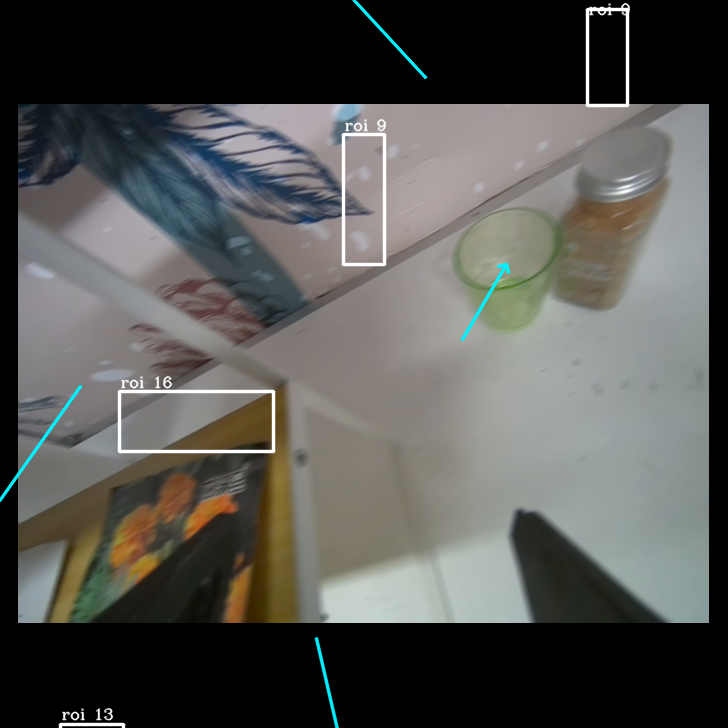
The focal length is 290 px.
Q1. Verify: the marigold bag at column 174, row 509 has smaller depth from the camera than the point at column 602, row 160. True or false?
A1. True.

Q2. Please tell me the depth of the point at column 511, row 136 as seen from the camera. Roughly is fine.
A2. The depth is 34 cm.

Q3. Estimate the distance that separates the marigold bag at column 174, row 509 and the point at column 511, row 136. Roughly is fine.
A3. Around 46 cm.

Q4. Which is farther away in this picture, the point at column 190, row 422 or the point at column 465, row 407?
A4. The more distant is the point at column 190, row 422.

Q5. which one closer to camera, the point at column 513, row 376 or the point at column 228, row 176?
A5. The point at column 513, row 376 is nearer.

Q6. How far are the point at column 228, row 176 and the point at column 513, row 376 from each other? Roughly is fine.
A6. 36 cm

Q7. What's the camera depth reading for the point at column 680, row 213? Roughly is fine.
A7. I'd estimate 25 cm.

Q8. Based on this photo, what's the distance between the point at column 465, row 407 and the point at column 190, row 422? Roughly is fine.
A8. It's about 39 cm.

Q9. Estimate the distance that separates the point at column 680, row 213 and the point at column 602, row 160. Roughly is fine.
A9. That's roughly 16 cm.

